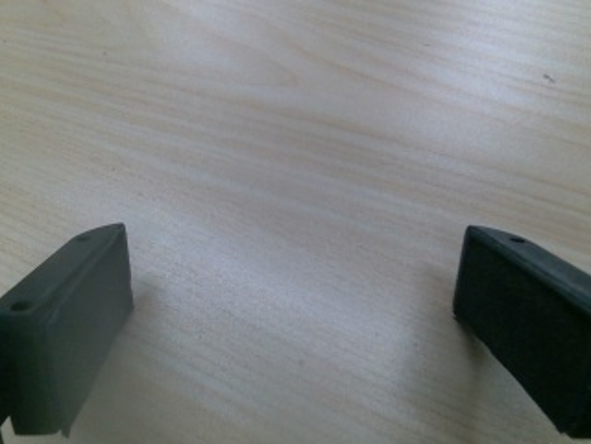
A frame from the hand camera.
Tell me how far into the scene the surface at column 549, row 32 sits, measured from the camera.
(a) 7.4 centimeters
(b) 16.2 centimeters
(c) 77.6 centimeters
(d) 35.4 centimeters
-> b
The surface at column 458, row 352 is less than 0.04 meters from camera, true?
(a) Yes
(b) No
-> b
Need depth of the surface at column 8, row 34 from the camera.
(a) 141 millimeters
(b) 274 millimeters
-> a
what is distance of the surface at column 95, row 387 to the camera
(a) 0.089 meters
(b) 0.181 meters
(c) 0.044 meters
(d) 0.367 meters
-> a
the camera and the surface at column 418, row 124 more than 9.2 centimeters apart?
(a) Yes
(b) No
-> a
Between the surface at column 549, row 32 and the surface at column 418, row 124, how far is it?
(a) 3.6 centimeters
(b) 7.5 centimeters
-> b
